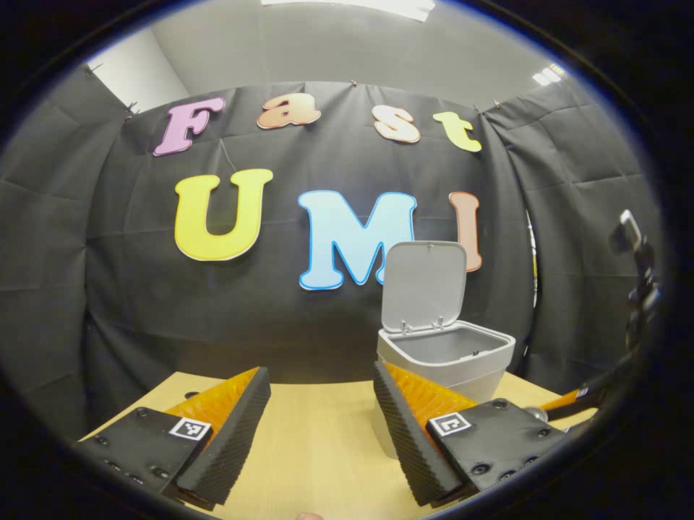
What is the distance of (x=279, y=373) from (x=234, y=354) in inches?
6.42

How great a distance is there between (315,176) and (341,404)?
0.82 m

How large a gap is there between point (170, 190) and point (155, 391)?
80.1 centimetres

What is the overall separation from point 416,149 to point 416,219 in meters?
0.36

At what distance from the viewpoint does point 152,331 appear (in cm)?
55.9

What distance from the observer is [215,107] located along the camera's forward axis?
0.68 meters

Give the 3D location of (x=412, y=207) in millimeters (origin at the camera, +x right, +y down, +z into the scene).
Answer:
(236, -209, 781)

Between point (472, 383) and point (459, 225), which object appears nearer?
point (472, 383)

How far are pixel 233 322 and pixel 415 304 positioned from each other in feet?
1.75

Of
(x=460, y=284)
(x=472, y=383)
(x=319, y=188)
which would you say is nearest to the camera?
(x=472, y=383)

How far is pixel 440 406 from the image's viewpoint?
81 mm

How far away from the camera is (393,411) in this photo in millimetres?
87

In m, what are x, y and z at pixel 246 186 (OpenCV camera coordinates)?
(-0.322, -0.276, 0.669)

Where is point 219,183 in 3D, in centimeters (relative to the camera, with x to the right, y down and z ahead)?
(-42.4, -30.3, 65.9)

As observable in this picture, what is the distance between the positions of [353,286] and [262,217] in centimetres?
37.6

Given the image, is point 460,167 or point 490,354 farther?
point 460,167

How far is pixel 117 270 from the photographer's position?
538 millimetres

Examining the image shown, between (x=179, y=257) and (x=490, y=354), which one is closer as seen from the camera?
(x=490, y=354)

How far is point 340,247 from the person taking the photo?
711 millimetres

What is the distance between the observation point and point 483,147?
94.2cm

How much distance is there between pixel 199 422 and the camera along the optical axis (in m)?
0.06

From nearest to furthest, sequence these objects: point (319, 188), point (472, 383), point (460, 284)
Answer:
point (472, 383) → point (460, 284) → point (319, 188)

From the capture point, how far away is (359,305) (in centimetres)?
71.8
